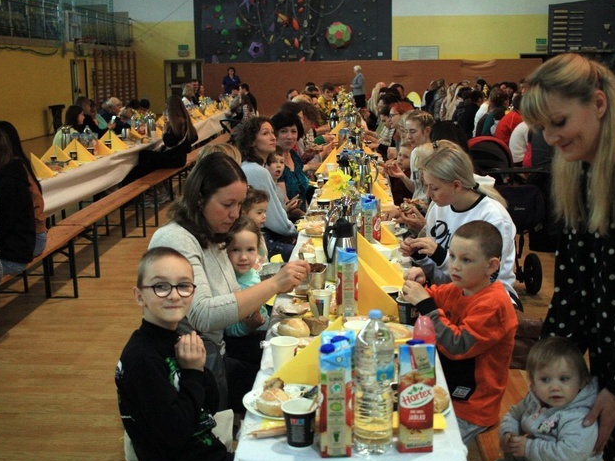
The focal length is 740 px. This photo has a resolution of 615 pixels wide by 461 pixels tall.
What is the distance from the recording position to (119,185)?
9.92 metres

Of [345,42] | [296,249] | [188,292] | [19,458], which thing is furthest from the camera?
[345,42]

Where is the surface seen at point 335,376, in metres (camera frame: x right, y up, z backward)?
(0.07, -0.34, -1.73)

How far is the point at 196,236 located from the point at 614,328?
5.06ft

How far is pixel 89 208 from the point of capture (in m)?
6.86

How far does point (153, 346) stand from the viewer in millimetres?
2101

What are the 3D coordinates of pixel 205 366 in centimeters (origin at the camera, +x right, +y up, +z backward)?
(-35, -47, -254)

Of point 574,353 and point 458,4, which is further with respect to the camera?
point 458,4

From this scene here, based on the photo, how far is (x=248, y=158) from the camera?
508 cm

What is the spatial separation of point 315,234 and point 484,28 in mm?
20234

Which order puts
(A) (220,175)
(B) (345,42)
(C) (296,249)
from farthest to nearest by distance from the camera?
1. (B) (345,42)
2. (C) (296,249)
3. (A) (220,175)

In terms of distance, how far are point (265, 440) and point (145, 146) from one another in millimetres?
8015

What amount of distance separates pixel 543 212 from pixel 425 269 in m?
2.31

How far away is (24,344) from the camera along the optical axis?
4859mm

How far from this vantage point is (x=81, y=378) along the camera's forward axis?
4300 mm

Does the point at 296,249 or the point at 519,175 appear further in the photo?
the point at 519,175

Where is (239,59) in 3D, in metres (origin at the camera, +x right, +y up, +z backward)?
(-2.14, 5.38, -23.37)

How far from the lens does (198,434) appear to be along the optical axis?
87.3 inches

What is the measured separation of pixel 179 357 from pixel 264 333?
129 cm

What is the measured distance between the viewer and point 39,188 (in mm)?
5230

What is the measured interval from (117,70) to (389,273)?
66.5 feet

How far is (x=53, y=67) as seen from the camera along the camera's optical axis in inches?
719

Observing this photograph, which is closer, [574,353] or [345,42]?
[574,353]
